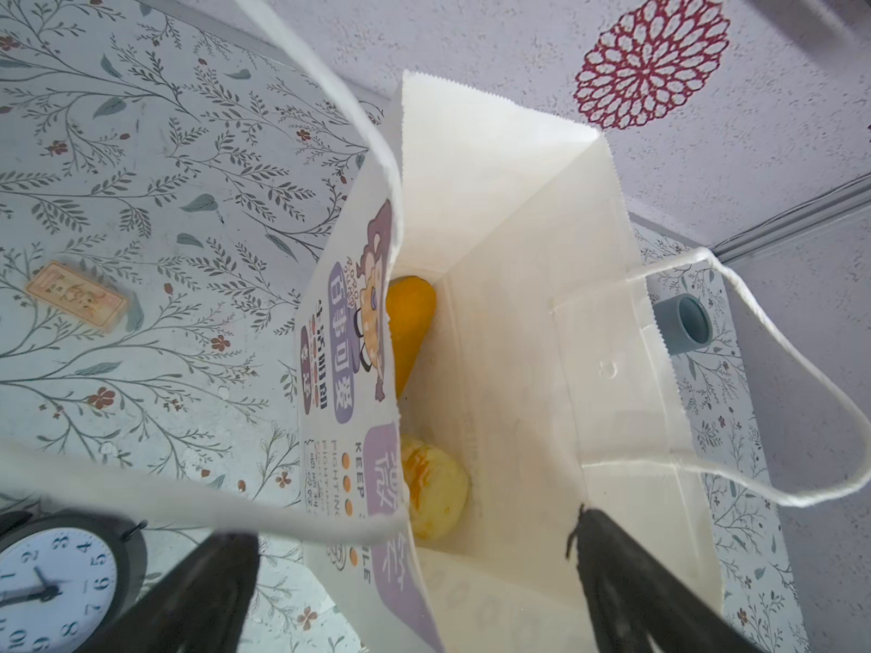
1. Reading the scene left to right like a line of text, which comes first, the pale yellow bun or the small tan card at (x=78, y=297)?
The small tan card
2. If a reach ended at the pale yellow bun instead of the small tan card at (x=78, y=297), which way must the arm go to fix it, left or right?
Left
3. If you read the image row by row starting at the top edge, which of the pale yellow bun or the small tan card at (x=78, y=297) comes up first?
The small tan card
